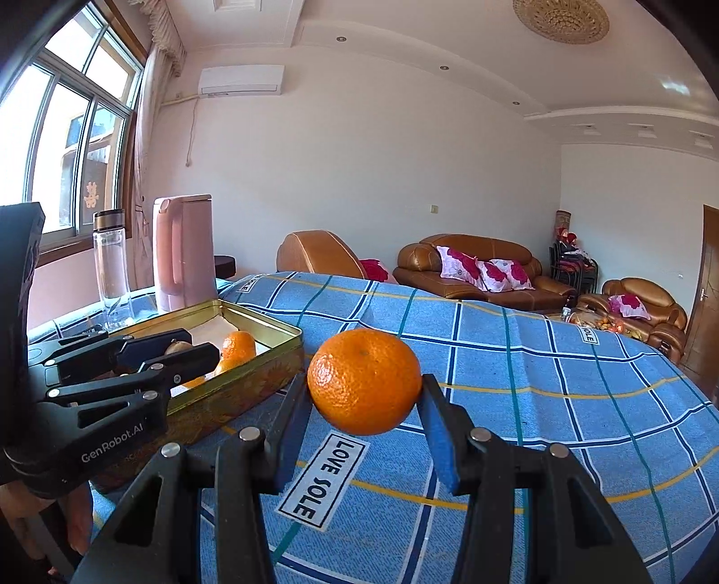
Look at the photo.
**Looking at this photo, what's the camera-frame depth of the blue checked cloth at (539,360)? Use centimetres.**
32

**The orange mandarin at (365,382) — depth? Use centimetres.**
10

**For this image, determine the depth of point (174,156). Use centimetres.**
178

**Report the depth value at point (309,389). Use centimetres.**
11

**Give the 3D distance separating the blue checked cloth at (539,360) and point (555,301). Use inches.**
112

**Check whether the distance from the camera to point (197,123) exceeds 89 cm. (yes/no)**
yes

